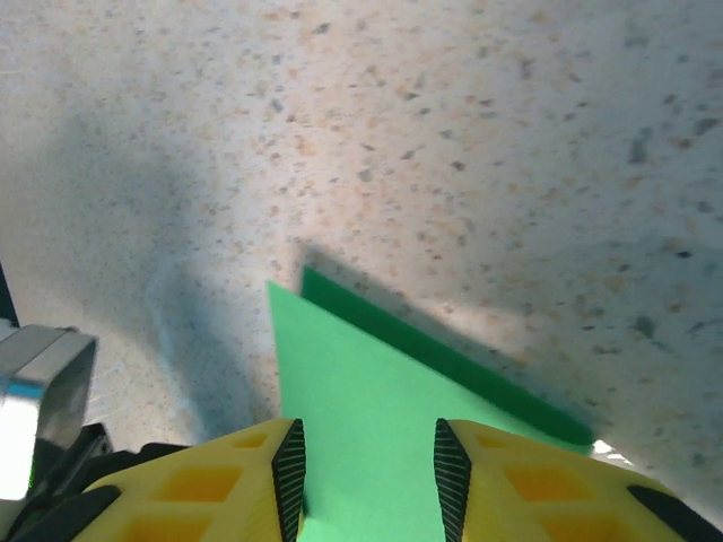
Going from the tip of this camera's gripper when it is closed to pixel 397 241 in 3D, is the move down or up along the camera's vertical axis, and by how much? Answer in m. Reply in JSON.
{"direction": "up", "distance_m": 0.044}

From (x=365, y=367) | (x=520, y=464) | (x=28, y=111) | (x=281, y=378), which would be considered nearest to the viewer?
(x=520, y=464)

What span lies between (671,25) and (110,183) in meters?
0.254

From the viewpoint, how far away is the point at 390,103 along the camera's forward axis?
0.346 feet

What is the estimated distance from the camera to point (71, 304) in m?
0.368

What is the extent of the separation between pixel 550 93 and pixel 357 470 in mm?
129

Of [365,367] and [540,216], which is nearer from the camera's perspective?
[540,216]

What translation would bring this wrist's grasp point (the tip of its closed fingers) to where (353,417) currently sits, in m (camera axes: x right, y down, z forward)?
(-0.005, 0.012, 0.053)

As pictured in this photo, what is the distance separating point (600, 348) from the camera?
8.7 centimetres

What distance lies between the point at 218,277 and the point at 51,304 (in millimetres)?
342

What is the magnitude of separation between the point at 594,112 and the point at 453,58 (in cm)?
3.1

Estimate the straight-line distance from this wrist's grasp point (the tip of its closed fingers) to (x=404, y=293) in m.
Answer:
0.040

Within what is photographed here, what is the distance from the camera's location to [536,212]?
89mm

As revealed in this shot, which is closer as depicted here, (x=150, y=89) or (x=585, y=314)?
(x=585, y=314)

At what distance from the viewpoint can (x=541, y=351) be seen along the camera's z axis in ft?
0.314

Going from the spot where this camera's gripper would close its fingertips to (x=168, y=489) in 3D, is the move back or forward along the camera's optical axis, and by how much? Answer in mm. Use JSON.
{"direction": "back", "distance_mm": 28}

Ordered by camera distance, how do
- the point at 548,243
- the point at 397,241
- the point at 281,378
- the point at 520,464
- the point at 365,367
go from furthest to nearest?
the point at 281,378 → the point at 365,367 → the point at 397,241 → the point at 548,243 → the point at 520,464

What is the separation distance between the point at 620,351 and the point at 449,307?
0.038 meters

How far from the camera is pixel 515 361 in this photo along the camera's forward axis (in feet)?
0.330

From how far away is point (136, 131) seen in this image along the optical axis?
7.95 inches

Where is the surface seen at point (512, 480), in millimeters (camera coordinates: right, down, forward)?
(23, 32, 68)

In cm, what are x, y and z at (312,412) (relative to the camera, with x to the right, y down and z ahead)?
(-1.9, 5.0, 16.2)

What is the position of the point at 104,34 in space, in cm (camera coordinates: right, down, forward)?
(-11.7, -11.0, 19.9)

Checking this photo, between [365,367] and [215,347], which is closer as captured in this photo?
[365,367]

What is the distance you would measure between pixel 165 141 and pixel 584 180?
0.547 ft

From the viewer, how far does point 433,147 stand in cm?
10.1

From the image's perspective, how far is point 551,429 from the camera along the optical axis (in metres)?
0.099
